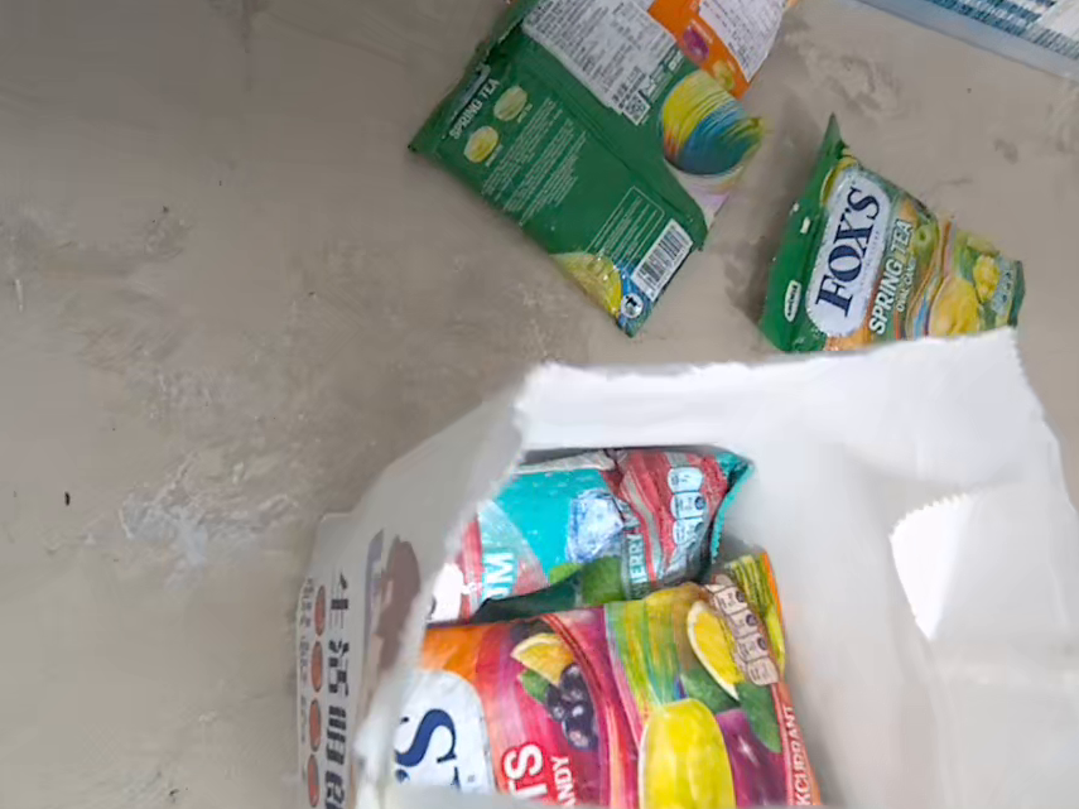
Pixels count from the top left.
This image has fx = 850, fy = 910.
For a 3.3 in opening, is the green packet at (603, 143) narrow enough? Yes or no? No.
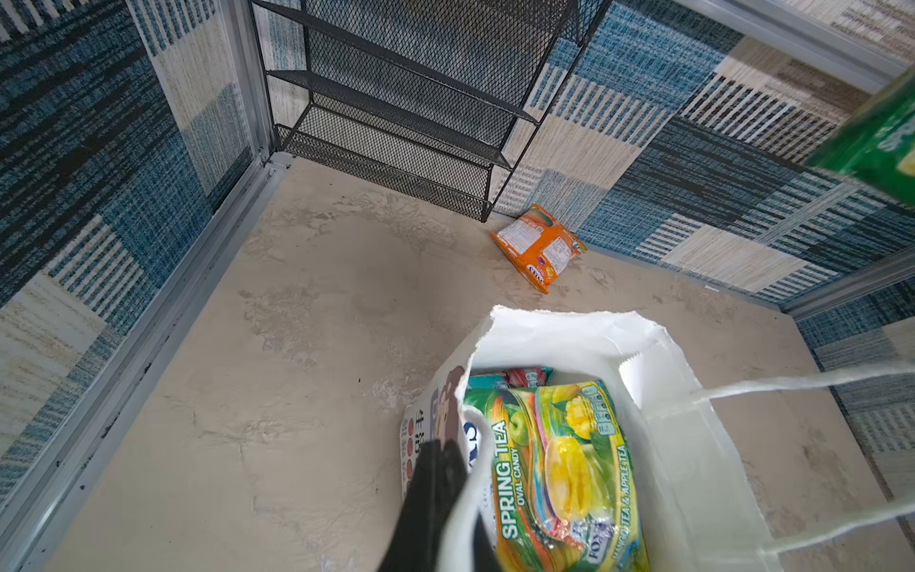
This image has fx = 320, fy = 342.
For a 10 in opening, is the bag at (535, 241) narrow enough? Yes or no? Yes.
